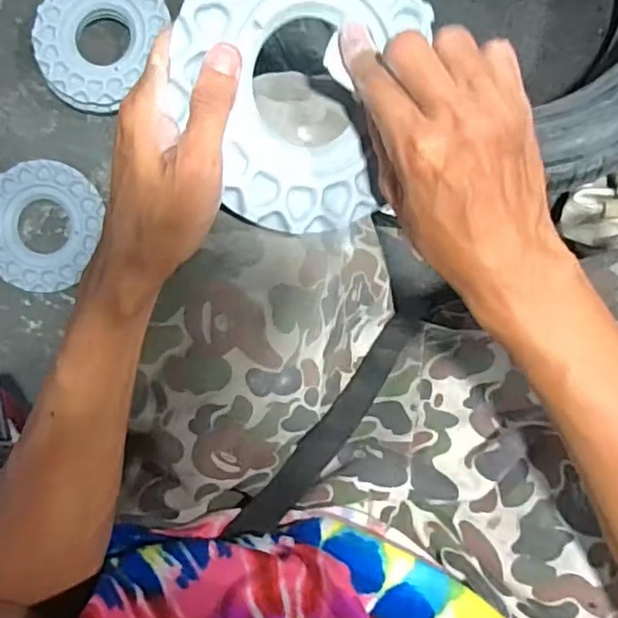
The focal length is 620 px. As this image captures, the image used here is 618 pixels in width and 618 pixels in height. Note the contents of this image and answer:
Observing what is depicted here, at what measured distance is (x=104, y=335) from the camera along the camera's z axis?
321 millimetres

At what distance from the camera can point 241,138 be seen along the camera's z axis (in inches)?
12.89

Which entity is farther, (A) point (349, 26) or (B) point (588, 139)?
(B) point (588, 139)

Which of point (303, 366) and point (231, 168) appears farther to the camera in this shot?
point (303, 366)

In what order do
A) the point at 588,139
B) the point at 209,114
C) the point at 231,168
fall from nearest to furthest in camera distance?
the point at 209,114
the point at 231,168
the point at 588,139

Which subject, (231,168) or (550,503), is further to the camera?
(550,503)

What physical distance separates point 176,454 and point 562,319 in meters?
0.23

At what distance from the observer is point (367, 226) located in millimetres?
397

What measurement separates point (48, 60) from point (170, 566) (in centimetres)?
61.3

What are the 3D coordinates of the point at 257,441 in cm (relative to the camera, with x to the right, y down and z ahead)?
(-3.7, 8.6, 40.9)

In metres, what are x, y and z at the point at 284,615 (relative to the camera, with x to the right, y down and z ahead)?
(-0.018, 0.178, 0.372)

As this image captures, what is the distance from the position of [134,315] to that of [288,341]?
10.4 centimetres

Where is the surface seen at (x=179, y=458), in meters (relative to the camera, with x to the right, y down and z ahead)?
(-0.082, 0.091, 0.376)

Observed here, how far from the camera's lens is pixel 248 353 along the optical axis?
14.72 inches

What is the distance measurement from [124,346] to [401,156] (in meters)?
0.18

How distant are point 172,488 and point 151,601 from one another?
0.217 ft

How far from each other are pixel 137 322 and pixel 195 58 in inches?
5.62

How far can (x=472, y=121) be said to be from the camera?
0.987ft

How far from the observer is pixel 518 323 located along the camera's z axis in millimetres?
333

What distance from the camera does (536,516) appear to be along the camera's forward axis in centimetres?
43.1

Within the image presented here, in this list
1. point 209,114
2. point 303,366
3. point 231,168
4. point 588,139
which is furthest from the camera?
point 588,139

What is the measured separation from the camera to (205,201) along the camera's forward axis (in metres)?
0.31

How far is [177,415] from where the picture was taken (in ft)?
1.25
